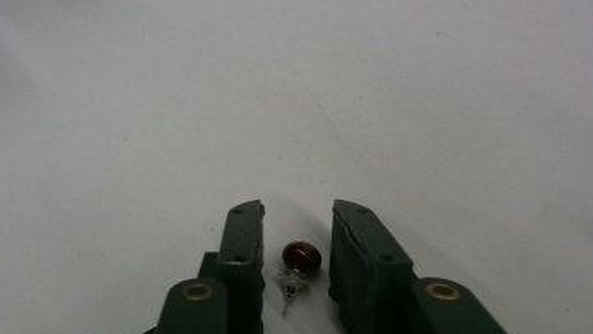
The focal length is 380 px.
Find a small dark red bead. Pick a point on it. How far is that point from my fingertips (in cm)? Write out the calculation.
Where the fingertips would meet: at (293, 228), depth ≈ 11.2 cm
Small dark red bead: at (301, 253), depth ≈ 10.4 cm
Ahead = object depth - fingertip depth = 10.4 - 11.2 = -0.8 cm
Right of the fingertips ≈ 0.2 cm
Down from the fingertips ≈ 0.7 cm
Distance = sqrt(ahead^2 + right^2 + down^2) = sqrt((-0.8)^2 + 0.2^2 + 0.7^2) = 1.1 cm
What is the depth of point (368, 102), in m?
0.138
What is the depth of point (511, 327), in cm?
9.9
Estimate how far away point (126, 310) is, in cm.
11.2
